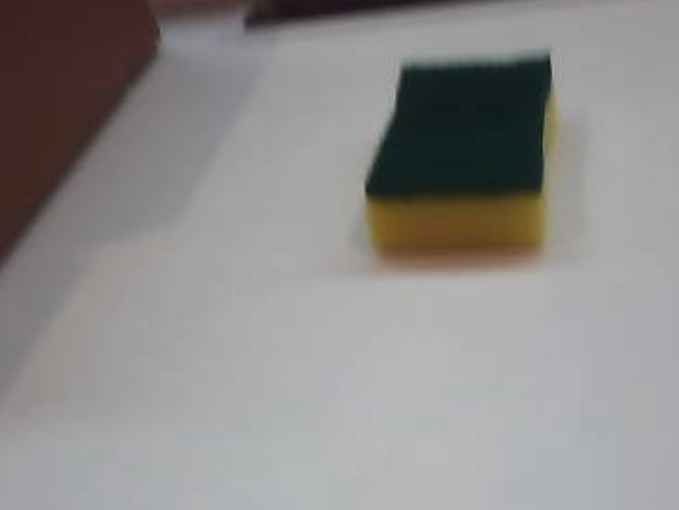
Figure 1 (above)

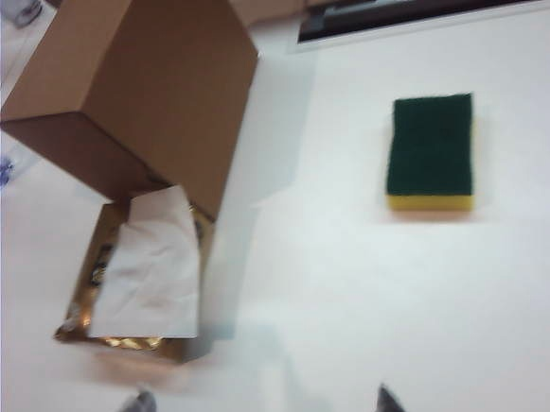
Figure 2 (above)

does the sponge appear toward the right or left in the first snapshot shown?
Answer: Right
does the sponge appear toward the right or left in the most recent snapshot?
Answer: Right
